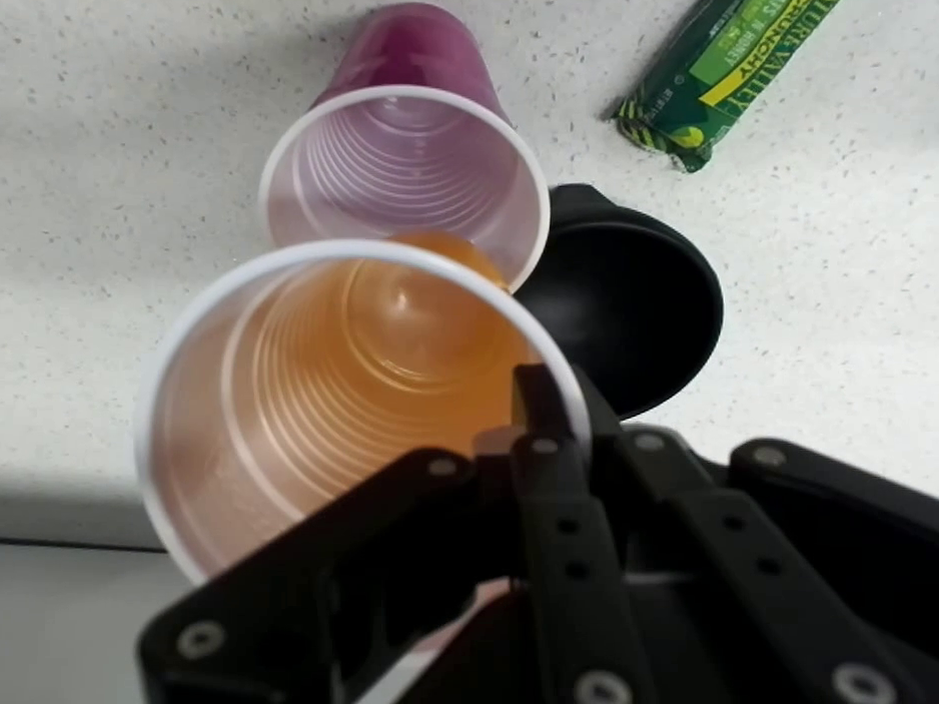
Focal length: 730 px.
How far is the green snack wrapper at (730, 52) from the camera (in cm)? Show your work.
True size ≈ 4.2 cm
Opposite edges: (688, 18), (768, 83)
Size in pixels = √((768 - 688)² + (83 - 18)²) = 103 px
Depth = focal length · true size / size in pixels = 730 · 4.2 / 103 = 29.8 cm
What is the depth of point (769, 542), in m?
0.095
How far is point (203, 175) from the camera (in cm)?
36.2
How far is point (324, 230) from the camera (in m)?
0.255
